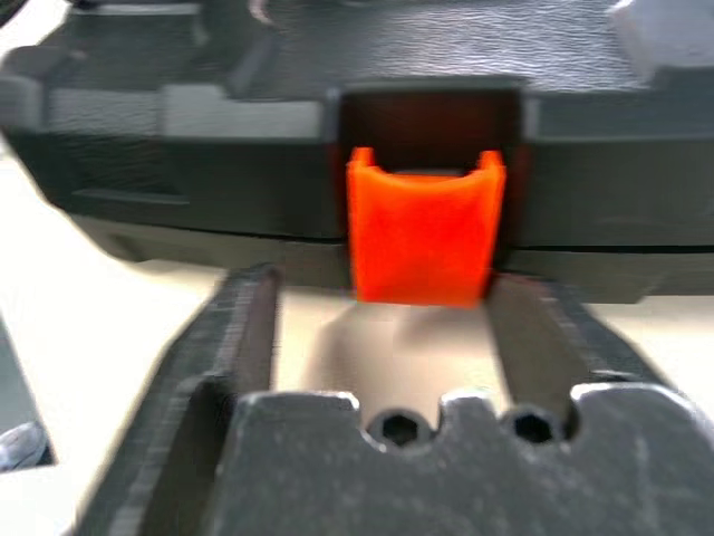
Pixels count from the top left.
Please report the distance between the lens and the point at [568, 63]. Measure in centimeters. Answer in JSON.

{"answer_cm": 7.8}

Camera-to-latch at [424, 229] range? Measure in centimeters. Answer in JSON.

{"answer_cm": 8.8}

does the camera sit more than 3 cm from the point at [557, 115]
Answer in JSON.

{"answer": true}

From this vantage point, how far off is the point at [594, 132]? Measure in centimeters. Answer in JSON.

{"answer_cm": 7.2}

Are the camera and the point at [376, 259] separated by more than 6 cm? Answer in JSON.

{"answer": true}

Let me know the depth of the point at [77, 106]. Measure in centimeters. Answer in JSON.

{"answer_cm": 9.3}

please estimate depth for the point at [260, 184]
Measure in centimeters. Answer in JSON.

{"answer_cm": 8.9}

